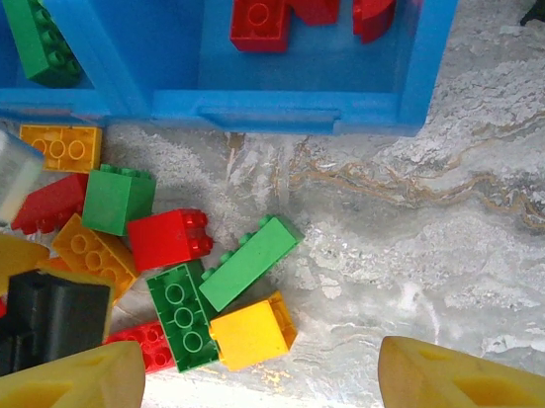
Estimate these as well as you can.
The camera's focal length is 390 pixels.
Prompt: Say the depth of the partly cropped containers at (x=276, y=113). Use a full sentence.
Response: The distance from the camera to the partly cropped containers at (x=276, y=113) is 195 mm.

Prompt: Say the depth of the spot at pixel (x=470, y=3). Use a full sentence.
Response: The distance from the camera to the spot at pixel (x=470, y=3) is 228 mm.

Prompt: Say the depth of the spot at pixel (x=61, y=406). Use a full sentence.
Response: The distance from the camera to the spot at pixel (x=61, y=406) is 60 mm.

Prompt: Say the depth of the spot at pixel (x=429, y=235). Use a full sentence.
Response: The distance from the camera to the spot at pixel (x=429, y=235) is 230 mm.

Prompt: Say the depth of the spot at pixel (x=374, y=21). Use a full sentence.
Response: The distance from the camera to the spot at pixel (x=374, y=21) is 213 mm.

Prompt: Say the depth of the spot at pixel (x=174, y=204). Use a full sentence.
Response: The distance from the camera to the spot at pixel (x=174, y=204) is 266 mm.

